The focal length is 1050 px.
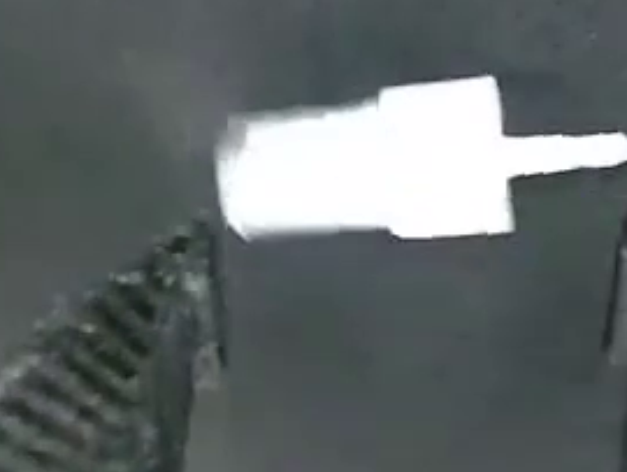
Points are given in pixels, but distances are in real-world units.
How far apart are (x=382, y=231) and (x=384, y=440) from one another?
4.6 centimetres

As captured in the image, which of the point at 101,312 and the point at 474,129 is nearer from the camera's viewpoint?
the point at 101,312

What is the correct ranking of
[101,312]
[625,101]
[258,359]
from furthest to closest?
[258,359] → [625,101] → [101,312]

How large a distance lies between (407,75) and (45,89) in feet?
0.185

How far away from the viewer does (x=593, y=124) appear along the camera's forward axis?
0.165 m

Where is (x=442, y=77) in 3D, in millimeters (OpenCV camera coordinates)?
(20, -24, 161)

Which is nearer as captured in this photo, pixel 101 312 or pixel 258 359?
pixel 101 312

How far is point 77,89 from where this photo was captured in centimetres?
16.3

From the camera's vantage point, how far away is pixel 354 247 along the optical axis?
17.8 centimetres

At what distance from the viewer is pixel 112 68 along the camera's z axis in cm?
16.1

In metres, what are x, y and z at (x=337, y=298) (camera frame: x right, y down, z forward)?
(0.004, 0.011, 0.183)

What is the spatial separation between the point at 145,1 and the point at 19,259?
52 millimetres

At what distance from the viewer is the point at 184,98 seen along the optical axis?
163mm

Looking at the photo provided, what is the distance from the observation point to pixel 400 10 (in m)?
0.155

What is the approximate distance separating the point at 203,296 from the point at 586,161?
0.075 metres

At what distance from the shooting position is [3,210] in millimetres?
175

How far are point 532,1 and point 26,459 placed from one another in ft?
0.322

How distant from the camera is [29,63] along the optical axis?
0.526 feet

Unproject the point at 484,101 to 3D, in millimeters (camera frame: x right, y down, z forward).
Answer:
(27, -21, 163)

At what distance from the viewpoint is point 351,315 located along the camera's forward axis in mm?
185

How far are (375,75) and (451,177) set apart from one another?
0.073 feet

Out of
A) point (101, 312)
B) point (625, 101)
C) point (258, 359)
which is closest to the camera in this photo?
point (101, 312)
